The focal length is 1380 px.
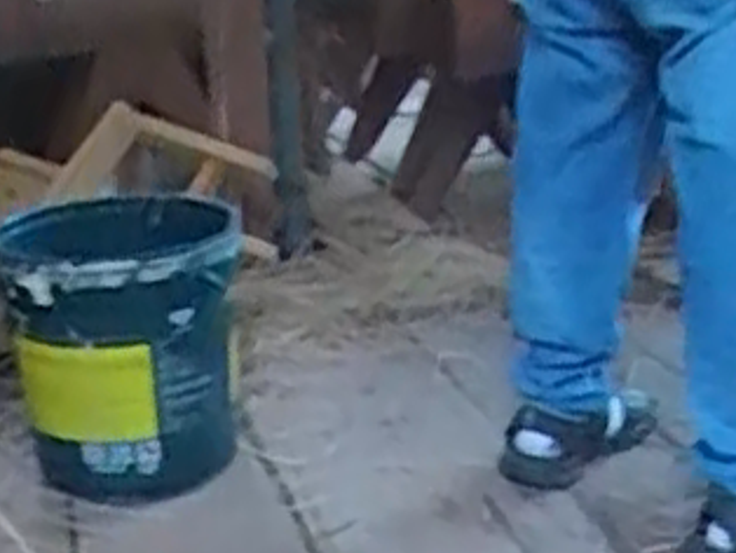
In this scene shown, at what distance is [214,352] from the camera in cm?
177.1

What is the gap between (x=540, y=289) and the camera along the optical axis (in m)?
1.646

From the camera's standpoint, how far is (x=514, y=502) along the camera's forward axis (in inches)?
65.95

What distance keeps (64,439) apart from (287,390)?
16.83 inches

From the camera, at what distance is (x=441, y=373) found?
2100mm

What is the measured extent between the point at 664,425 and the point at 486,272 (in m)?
0.623

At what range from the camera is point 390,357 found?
2118mm

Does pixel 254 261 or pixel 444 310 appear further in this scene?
pixel 254 261

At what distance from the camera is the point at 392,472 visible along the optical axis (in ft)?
6.016

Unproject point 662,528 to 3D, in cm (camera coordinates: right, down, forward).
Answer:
(33.3, 28.5, 154.1)

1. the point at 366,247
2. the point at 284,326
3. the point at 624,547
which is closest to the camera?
the point at 624,547

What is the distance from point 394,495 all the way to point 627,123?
57.3 centimetres

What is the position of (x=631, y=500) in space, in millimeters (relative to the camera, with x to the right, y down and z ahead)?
(309, 262, 1600)

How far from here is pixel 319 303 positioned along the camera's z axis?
2.309 meters

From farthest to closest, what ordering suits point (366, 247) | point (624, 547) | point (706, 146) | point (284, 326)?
point (366, 247), point (284, 326), point (624, 547), point (706, 146)

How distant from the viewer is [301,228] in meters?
2.698

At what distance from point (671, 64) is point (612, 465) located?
1.774 ft

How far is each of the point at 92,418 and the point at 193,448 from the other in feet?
0.605

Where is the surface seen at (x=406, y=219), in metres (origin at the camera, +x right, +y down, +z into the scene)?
(0.078, -0.115, 2.767)

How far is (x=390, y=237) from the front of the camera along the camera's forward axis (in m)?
2.628

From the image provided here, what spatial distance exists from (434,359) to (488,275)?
253mm

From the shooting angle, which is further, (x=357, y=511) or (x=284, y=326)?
(x=284, y=326)
